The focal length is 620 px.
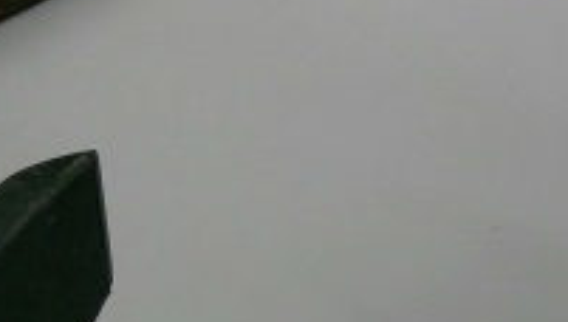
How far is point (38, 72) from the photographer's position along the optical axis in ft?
1.381

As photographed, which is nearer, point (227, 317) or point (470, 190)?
point (227, 317)

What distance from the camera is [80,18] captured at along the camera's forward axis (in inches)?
18.54

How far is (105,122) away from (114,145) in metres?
0.023

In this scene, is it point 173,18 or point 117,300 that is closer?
point 117,300

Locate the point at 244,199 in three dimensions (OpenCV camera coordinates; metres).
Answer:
(-0.019, 0.018, 0.306)

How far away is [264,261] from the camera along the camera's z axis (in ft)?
0.903

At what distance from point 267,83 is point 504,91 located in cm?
14.0

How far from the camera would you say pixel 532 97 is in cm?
33.1

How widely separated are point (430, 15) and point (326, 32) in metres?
0.073

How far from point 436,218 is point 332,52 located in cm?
15.5

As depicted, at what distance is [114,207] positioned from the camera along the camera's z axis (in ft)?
1.032

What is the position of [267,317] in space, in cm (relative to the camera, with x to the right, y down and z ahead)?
(-0.6, 6.3, 25.3)

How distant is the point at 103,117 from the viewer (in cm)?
37.3

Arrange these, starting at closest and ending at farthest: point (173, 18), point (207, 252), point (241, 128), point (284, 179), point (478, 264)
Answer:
point (478, 264)
point (207, 252)
point (284, 179)
point (241, 128)
point (173, 18)

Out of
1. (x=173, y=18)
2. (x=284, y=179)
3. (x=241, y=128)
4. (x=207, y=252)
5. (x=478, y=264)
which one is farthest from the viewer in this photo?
(x=173, y=18)

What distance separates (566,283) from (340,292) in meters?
0.092

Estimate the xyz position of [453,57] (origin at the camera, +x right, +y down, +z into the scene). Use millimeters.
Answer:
(105, -63, 368)

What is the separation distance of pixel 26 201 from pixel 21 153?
30.4cm

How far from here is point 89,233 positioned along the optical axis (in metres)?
0.087

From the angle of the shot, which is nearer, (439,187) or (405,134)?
(439,187)

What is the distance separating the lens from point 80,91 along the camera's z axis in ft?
1.302

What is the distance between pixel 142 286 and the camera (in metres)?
0.275
